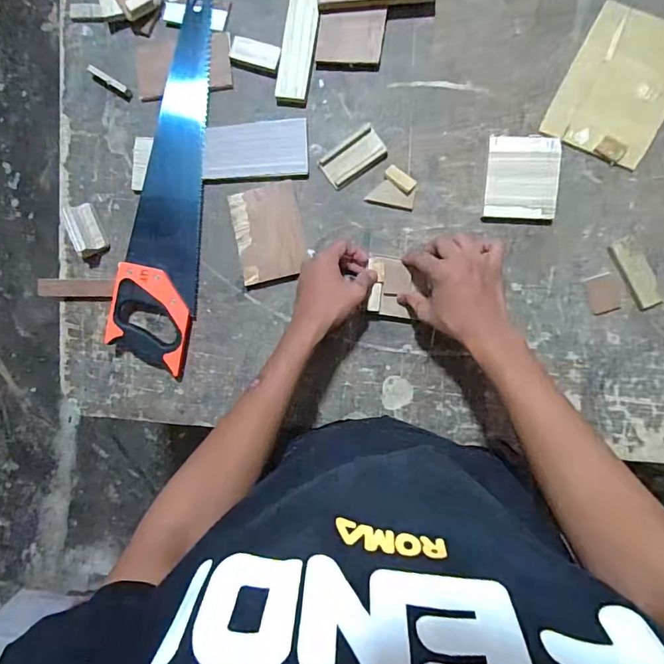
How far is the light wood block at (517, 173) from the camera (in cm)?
57.5
